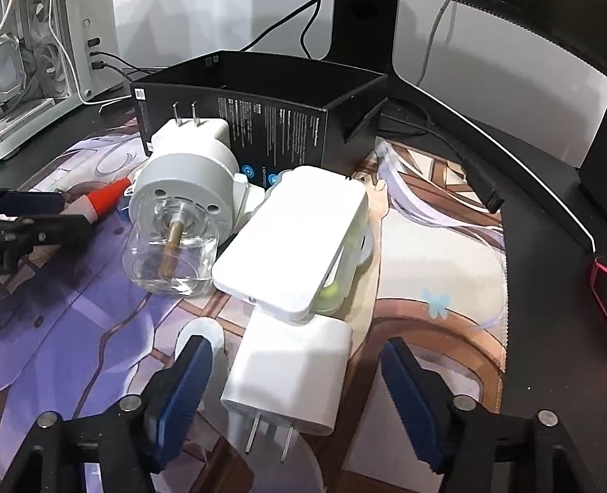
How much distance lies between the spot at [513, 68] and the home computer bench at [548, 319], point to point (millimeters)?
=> around 506 mm
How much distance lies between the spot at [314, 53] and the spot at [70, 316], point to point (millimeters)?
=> around 632 mm
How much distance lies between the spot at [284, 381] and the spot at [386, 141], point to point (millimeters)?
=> around 255 mm
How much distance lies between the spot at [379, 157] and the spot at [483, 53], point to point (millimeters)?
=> around 412 mm
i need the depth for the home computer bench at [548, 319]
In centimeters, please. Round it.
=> around 15 cm
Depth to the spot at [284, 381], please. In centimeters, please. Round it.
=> around 10 cm
